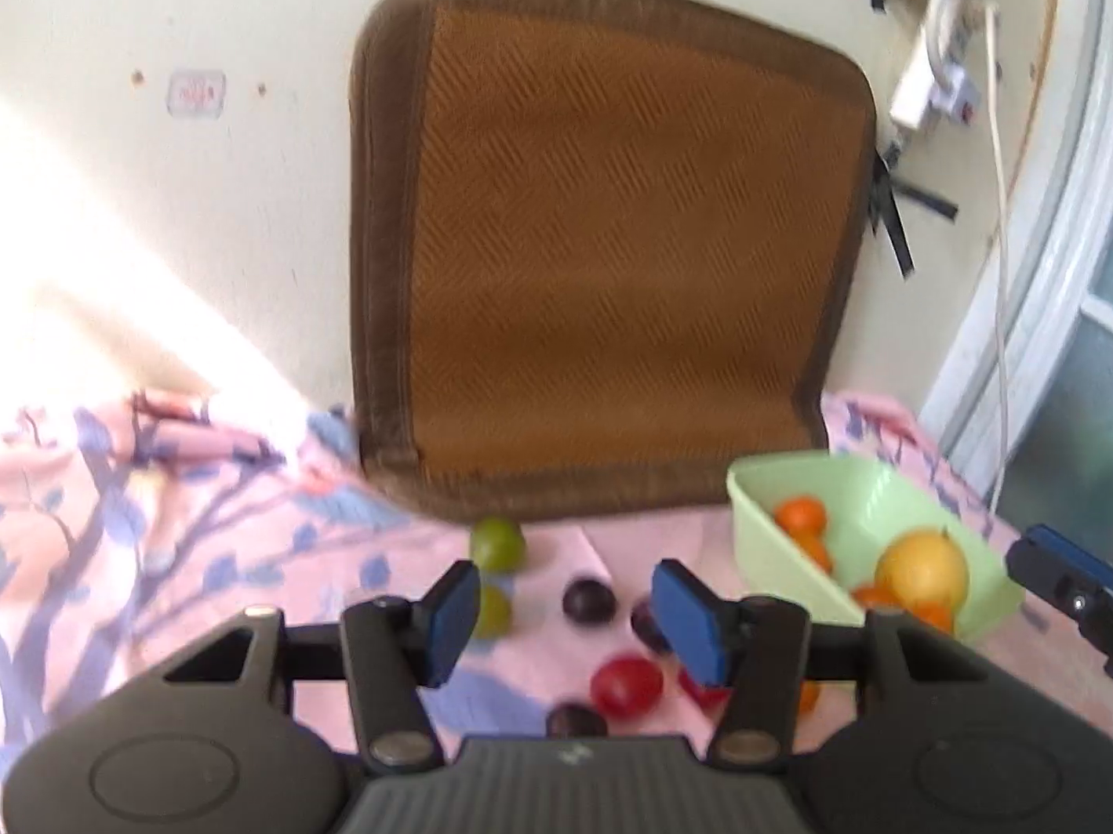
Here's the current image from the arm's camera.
Tell me: the green lime located at (498,548) or the light green basket located at (873,505), which is nearer the camera?
The green lime.

how far is it the light green basket located at (873,505) to the green lime located at (498,548)
28.6 centimetres.

Would the green lime located at (498,548) make it through a 1.8 centimetres-wide passage?
No.

